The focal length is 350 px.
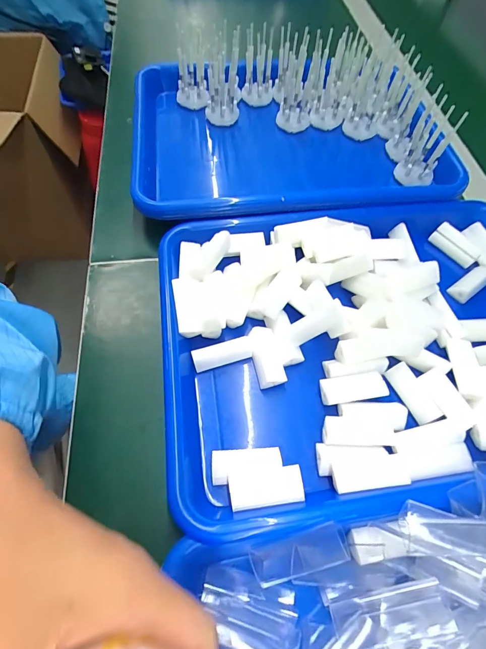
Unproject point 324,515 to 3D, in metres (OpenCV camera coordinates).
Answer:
(0.047, 0.110, 0.201)

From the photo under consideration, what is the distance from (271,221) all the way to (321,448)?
19.8cm

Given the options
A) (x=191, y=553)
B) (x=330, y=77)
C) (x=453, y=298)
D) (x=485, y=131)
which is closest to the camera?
(x=191, y=553)

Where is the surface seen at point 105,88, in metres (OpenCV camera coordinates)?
(-0.349, -0.601, 0.886)

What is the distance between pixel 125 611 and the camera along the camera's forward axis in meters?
0.133

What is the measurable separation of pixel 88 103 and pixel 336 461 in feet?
3.158

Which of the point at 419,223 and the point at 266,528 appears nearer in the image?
the point at 266,528

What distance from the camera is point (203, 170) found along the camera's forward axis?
381 millimetres

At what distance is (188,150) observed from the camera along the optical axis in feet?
1.249

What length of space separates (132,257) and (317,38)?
317mm

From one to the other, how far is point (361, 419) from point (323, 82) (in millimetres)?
376

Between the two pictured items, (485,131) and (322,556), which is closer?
(322,556)

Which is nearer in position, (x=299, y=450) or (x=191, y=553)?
(x=191, y=553)

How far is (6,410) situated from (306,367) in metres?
0.196

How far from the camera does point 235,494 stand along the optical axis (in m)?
0.214

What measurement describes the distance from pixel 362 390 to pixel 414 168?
0.808 feet

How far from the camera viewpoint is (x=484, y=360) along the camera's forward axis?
0.267 meters

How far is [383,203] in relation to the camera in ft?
1.091

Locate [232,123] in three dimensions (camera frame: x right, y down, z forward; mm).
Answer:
(-12, -239, 415)

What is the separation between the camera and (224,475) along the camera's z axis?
22.2 centimetres

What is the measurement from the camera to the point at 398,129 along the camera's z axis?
38.3cm

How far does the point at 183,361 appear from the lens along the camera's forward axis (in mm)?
269

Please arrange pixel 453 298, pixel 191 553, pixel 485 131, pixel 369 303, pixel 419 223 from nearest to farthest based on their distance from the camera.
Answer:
pixel 191 553, pixel 369 303, pixel 453 298, pixel 419 223, pixel 485 131
